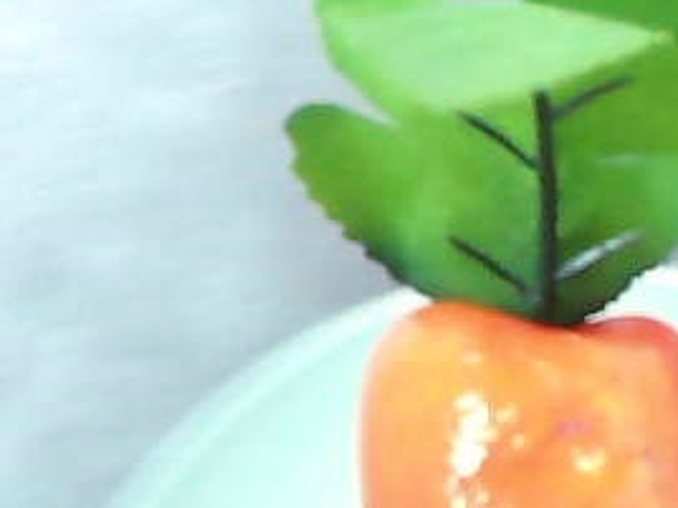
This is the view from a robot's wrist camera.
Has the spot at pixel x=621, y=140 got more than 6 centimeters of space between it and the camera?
Yes.
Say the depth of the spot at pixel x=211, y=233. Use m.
Roughly 0.31 meters.
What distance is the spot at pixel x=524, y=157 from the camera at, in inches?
Close to 4 inches.
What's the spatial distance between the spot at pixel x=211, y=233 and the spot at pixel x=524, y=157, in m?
That's roughly 0.22 meters.
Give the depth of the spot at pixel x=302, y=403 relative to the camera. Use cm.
Depth: 27 centimeters.
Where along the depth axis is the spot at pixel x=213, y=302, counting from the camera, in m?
I'd estimate 0.30 meters.
